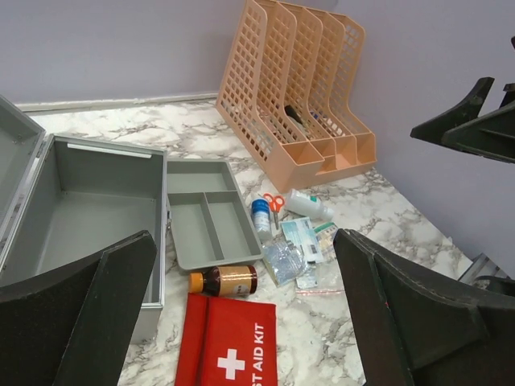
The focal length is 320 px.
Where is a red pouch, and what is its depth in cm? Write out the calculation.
Position in the image: (228, 346)
Edge pixels: (183, 340), (275, 340)
Size in pixels = 275 - 183 = 92 px
True size ≈ 12.9 cm
Distance from the camera = focal length * true size / size in pixels = 320 * 12.9 / 92 = 44.9 cm
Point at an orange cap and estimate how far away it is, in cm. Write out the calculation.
Position in the image: (195, 277)
Edge pixels: (195, 273), (195, 293)
Size in pixels = 293 - 273 = 20 px
True size ≈ 2.8 cm
Distance from the camera = focal length * true size / size in pixels = 320 * 2.8 / 20 = 44.8 cm
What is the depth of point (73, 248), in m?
0.453
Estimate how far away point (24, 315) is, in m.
0.067
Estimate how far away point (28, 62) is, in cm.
56.8
